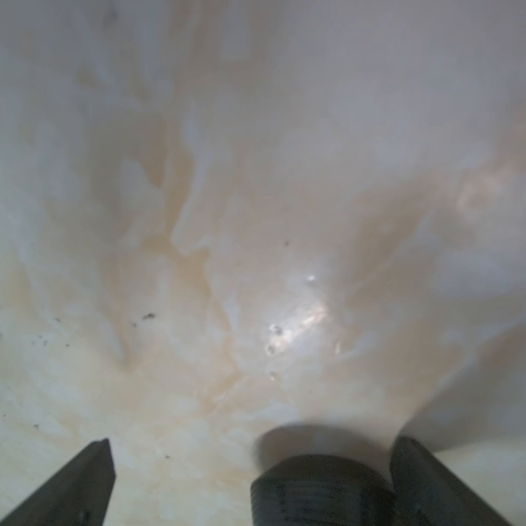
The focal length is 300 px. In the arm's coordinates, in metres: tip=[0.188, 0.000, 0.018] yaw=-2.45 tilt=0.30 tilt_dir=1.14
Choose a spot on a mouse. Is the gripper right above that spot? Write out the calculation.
Mouse: pixel (322, 487)
Going straight down, the gripper lands at: (263, 417)
Offset right in the picture ≈ 0.022 m
Offset up in the picture ≈ -0.011 m
Picture right, in the arm's axes = (cos(yaw), sin(yaw)) = (cos(-2.45), sin(-2.45)) = (-0.770, -0.638)
Picture up, in the arm's axes = (-sin(yaw), cos(yaw)) = (0.638, -0.770)
Move = offset right * picture right + offset up * picture up = 0.022 * (-0.770, -0.638) + (-0.011) * (0.638, -0.770) = (-0.024, -0.006) m
Target = tip + move = (0.188, 0.000) + (-0.024, -0.006) = (0.164, -0.006) m
Length of the move = sqrt((-0.024)^2 + (-0.006)^2) = 0.025 m
Lined up (within 0.02 m)? 0.025 >= 0.02, so no
